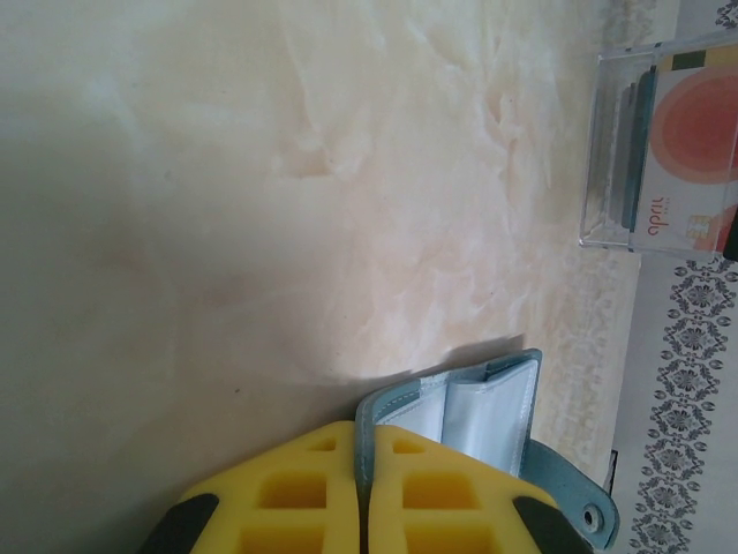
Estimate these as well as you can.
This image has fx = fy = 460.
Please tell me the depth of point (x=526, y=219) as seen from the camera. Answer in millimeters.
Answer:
182 millimeters
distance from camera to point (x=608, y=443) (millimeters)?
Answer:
547 millimeters
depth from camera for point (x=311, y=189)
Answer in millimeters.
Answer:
82 millimeters
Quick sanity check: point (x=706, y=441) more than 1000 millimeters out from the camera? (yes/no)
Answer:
No
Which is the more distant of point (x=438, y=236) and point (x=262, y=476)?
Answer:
Point (x=438, y=236)
